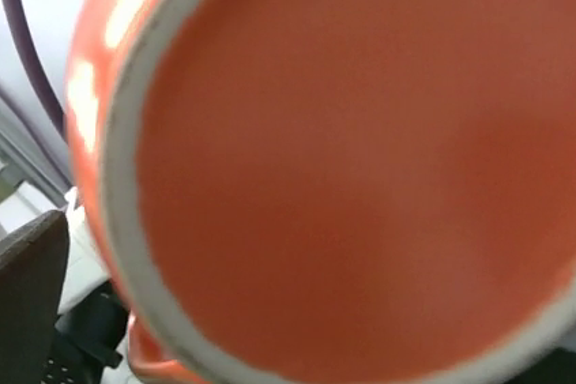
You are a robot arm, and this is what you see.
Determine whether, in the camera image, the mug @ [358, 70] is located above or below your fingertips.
Above.
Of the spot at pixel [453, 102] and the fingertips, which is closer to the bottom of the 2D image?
The fingertips.
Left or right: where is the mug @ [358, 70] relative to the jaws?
Right.
